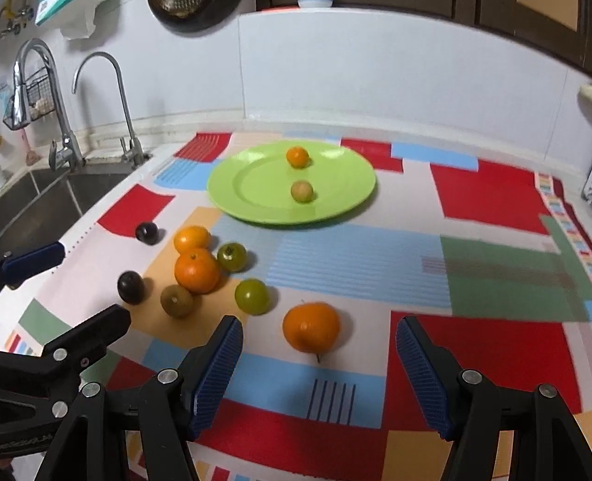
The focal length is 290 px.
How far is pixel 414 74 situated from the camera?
0.37 m

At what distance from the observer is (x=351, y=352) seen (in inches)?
7.54

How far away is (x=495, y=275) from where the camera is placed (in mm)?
234

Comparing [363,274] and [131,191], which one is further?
[131,191]

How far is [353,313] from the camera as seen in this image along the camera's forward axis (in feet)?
0.71

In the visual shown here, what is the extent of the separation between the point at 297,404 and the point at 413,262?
0.17 m

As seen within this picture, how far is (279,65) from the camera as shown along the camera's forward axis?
0.42m

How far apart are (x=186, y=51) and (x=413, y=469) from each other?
0.65 meters

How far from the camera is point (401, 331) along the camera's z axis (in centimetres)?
10.6

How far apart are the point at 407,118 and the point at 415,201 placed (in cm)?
18.3

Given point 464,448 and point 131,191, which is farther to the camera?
point 131,191

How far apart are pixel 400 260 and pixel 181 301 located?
20.0 centimetres

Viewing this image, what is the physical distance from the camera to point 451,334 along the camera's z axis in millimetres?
193

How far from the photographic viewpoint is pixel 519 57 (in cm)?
27.9

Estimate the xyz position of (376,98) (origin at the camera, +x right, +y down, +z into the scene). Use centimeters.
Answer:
(13.0, -23.6, 41.6)

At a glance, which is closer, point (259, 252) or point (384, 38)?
point (259, 252)

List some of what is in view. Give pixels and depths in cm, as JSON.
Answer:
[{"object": "green plate", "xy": [241, 184], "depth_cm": 37.2}, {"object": "big orange", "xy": [310, 325], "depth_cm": 17.4}, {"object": "patterned mat", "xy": [491, 197], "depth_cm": 34.0}]

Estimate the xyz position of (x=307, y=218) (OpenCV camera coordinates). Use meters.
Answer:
(0.012, -0.022, 0.286)
